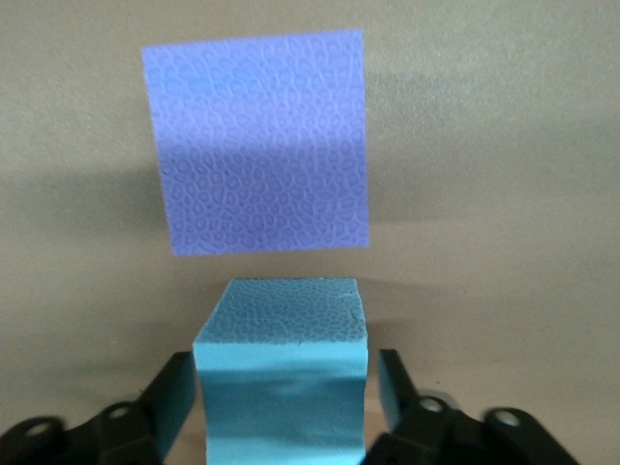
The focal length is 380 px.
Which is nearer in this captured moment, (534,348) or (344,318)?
(344,318)

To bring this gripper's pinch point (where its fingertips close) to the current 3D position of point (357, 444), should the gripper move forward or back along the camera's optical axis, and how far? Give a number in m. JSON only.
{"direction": "back", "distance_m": 0.029}

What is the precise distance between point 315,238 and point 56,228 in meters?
0.12

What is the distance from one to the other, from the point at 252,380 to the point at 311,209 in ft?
0.24

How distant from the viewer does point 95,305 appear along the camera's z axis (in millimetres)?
180

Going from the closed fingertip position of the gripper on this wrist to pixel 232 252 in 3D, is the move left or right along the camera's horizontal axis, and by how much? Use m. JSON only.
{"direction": "left", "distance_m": 0.025}

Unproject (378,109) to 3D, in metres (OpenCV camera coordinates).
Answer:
(0.027, -0.051, 0.154)

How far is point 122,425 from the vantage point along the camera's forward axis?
98mm

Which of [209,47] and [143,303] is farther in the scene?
[143,303]

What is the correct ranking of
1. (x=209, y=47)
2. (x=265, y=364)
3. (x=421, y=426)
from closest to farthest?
1. (x=421, y=426)
2. (x=265, y=364)
3. (x=209, y=47)

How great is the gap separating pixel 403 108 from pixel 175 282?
0.13m

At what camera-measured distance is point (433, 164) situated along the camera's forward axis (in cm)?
15.8

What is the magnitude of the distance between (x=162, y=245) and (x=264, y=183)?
56 millimetres

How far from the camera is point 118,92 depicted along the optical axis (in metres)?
0.16

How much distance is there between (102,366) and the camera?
7.38 inches

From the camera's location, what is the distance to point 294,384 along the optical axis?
0.423ft

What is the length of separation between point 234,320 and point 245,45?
10.9 centimetres

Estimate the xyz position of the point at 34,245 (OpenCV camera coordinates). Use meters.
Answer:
(-0.130, 0.005, 0.173)

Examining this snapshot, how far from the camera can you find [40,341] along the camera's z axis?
0.18m

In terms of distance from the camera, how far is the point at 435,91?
0.15 metres

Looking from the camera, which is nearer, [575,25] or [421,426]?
[421,426]

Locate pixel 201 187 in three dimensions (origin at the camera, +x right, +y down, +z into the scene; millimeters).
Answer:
(-49, -20, 165)

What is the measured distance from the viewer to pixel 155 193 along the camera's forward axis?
0.17m

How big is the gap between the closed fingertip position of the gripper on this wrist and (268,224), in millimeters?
65

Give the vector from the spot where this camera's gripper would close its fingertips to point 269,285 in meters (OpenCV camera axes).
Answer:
(-0.008, -0.037, 0.004)

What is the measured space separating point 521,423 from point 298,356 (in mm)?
67

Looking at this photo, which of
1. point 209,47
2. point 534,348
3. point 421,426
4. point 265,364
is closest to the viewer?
point 421,426
